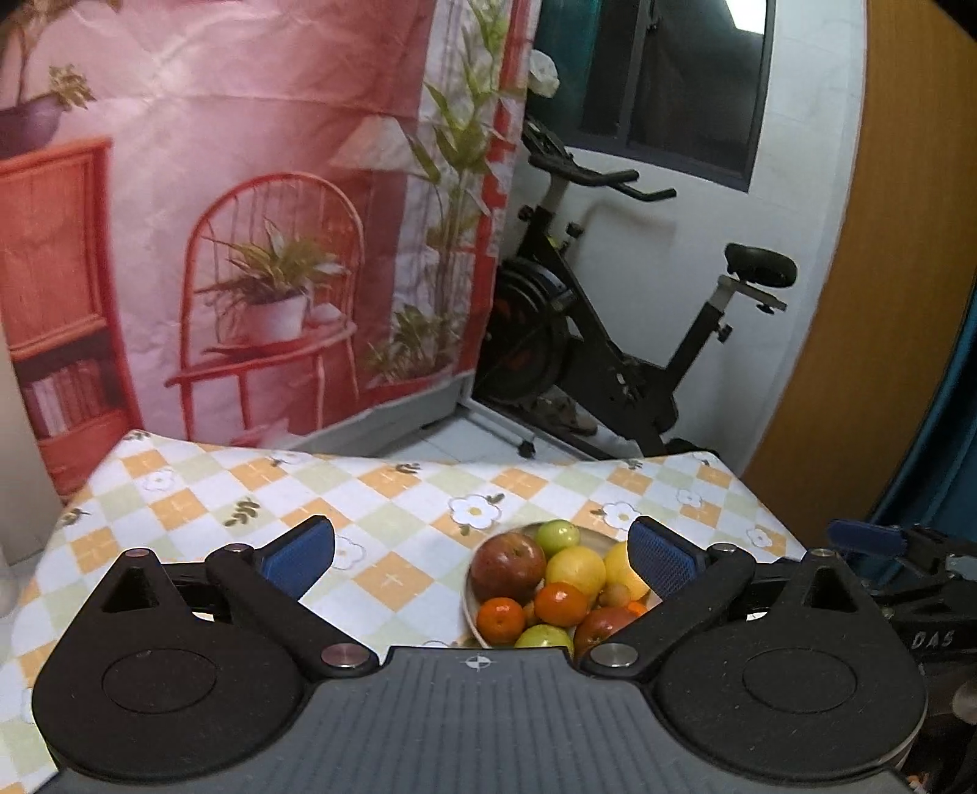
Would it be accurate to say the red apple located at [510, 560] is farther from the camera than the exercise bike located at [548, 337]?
no

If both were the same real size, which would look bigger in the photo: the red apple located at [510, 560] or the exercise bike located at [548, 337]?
the red apple

